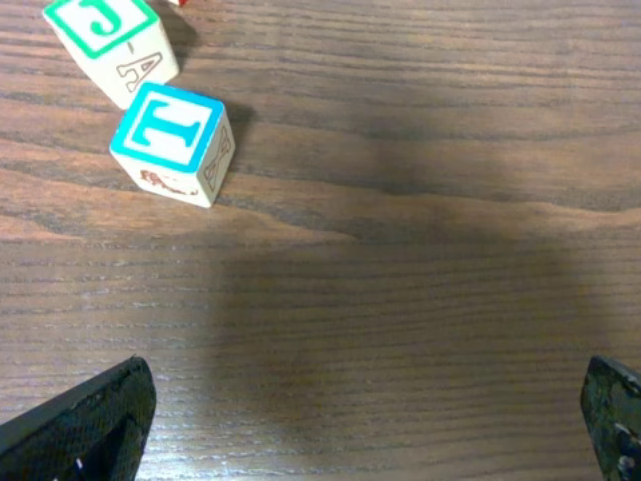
required vertical gripper shift to the pale block near (172,140), wrist frame: Up 4 centimeters.
the pale block near (172,140) ahead of fingertips along the gripper's pointing direction: 8 centimeters.
side shift to align with the pale block near (172,140): Left 7 centimeters.
